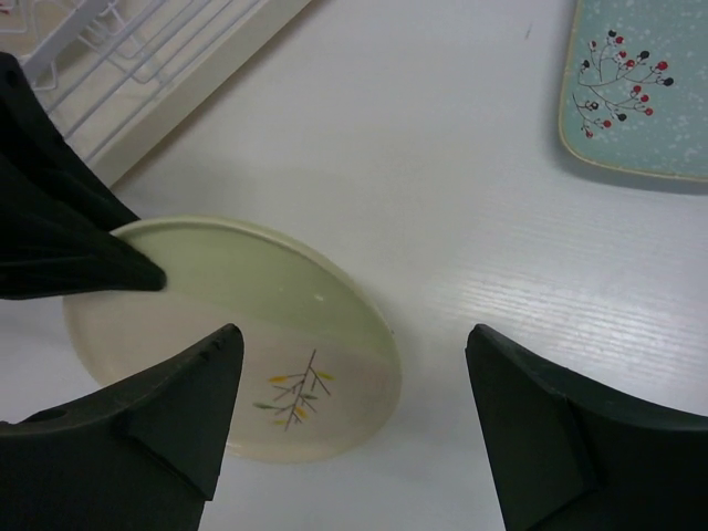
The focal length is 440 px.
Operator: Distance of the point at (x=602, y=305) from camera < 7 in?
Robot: No.
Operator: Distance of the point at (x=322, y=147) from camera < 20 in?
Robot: Yes.
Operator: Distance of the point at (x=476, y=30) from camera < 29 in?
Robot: Yes.
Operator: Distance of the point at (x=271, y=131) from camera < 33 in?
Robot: Yes.
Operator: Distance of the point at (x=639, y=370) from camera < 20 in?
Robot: Yes.
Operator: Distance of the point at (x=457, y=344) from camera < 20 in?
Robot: Yes.
